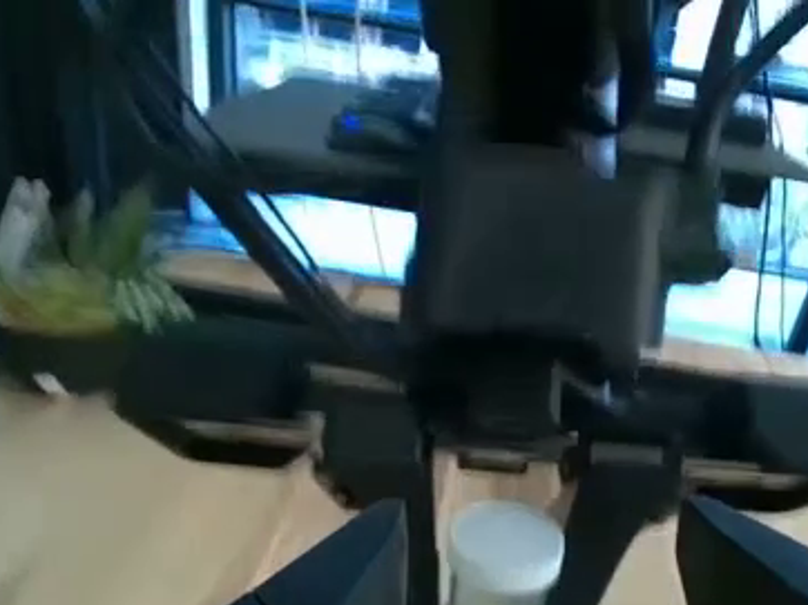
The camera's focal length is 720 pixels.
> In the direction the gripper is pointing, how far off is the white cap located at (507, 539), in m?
About 0.046 m
